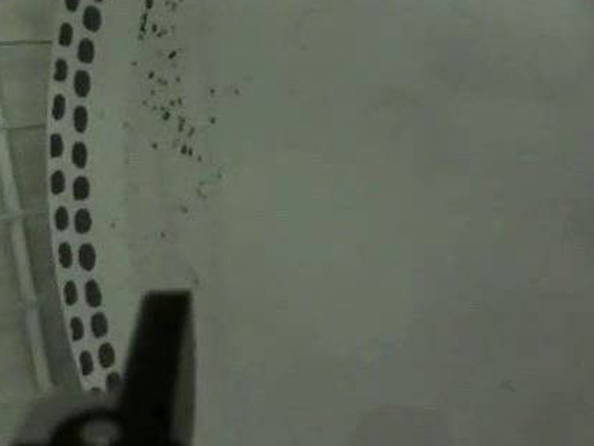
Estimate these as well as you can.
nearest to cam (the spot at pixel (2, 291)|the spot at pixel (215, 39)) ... The spot at pixel (215, 39).
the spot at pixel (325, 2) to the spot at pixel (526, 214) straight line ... 0.08 meters.
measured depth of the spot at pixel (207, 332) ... 0.30 meters.
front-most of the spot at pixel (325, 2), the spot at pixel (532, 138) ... The spot at pixel (532, 138).
